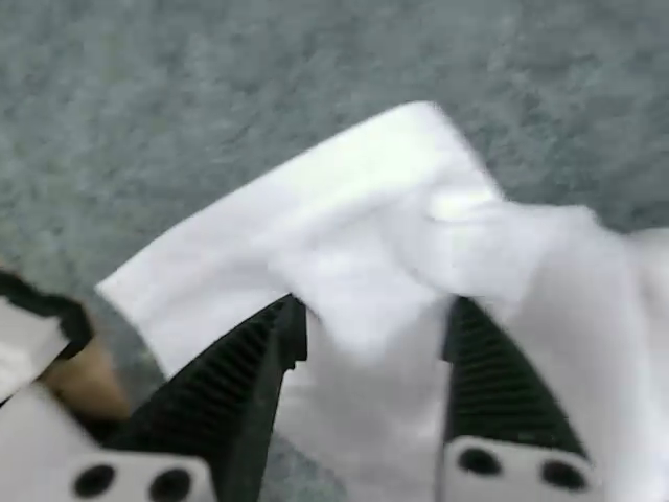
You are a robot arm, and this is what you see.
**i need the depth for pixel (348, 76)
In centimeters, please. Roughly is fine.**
about 10 cm

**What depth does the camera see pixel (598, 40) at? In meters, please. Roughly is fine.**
about 0.09 m

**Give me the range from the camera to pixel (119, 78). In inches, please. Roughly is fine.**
about 4 in

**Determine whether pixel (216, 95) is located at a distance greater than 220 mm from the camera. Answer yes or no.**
no

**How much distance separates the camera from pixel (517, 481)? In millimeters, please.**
about 72 mm

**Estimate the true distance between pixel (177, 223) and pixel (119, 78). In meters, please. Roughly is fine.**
about 0.04 m

